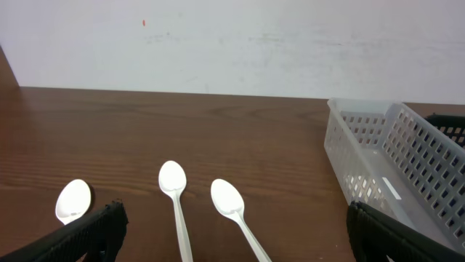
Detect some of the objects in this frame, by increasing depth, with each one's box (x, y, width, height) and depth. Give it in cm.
white plastic spoon: [55, 179, 37, 46]; 30.1 cm
white plastic spoon: [211, 179, 60, 83]; 31.1 cm
white plastic spoon: [158, 161, 35, 101]; 34.1 cm
white plastic basket: [324, 99, 141, 154]; 39.6 cm

